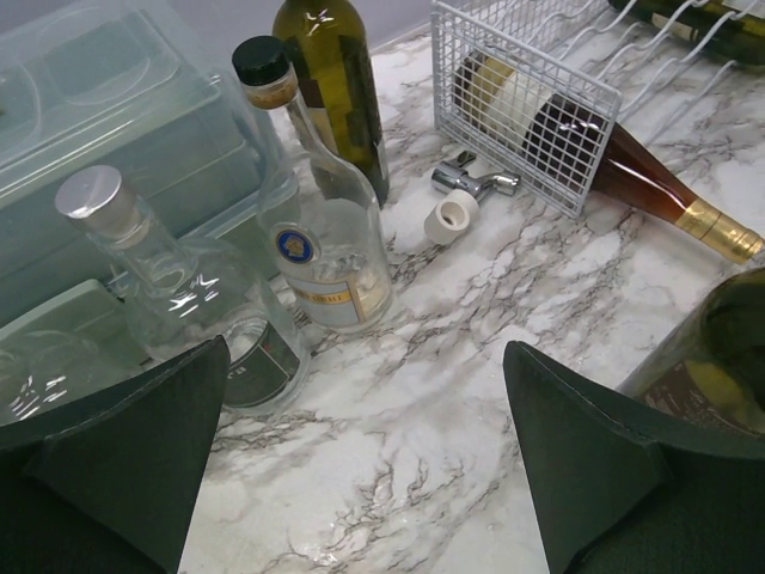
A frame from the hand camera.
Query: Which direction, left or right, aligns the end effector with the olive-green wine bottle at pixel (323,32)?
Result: Left.
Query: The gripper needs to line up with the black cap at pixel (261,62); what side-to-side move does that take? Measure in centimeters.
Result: 5.6 cm left.
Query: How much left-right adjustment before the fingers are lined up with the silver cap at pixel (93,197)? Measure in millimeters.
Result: 131 mm left.
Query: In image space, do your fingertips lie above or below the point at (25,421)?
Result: Above.
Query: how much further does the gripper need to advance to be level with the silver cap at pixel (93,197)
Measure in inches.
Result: 3.7 in.
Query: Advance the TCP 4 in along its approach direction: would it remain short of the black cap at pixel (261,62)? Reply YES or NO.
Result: YES.
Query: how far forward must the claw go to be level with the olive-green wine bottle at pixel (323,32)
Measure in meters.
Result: 0.284 m.
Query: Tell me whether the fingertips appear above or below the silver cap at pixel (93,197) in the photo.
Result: Below.
